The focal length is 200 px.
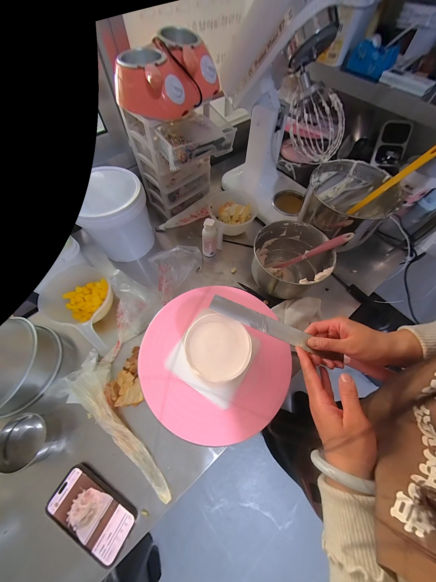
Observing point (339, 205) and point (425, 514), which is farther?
point (339, 205)

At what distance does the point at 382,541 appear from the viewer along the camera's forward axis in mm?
180

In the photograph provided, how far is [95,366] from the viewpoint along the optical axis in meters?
0.467

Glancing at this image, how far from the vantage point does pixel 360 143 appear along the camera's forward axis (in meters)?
0.694

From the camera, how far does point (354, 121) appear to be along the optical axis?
705 mm

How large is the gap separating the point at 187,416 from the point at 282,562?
41.82 inches

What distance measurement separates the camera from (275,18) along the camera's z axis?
0.439 meters

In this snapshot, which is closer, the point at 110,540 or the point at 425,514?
the point at 425,514

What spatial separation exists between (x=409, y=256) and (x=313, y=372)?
2.182 ft

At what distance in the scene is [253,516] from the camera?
0.892 meters

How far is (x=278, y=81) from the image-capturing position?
561mm

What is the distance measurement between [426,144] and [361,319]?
0.780m

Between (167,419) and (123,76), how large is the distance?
67.6cm

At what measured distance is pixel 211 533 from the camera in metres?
0.862

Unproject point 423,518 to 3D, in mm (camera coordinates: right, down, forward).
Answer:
(179, 198, 174)

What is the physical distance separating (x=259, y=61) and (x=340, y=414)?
0.778m

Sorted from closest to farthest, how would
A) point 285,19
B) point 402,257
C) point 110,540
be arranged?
1. point 110,540
2. point 285,19
3. point 402,257

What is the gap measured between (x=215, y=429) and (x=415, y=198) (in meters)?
0.991

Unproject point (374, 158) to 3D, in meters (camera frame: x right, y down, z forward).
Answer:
(0.556, -0.470, 0.712)

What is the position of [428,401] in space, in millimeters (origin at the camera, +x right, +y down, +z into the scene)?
(232, 121, 220)

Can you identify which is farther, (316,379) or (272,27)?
(272,27)

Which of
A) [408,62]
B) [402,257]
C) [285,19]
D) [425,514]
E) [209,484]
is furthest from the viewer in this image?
[209,484]

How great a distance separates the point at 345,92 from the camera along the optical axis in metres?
0.572
